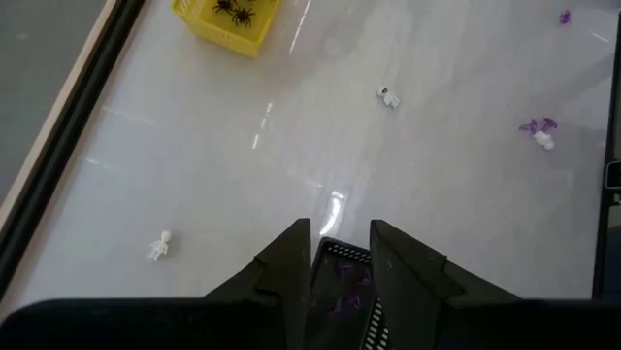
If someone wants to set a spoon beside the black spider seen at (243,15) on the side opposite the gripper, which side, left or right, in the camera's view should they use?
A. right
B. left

B. left

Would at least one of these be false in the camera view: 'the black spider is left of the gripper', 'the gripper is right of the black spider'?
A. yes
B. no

B. no

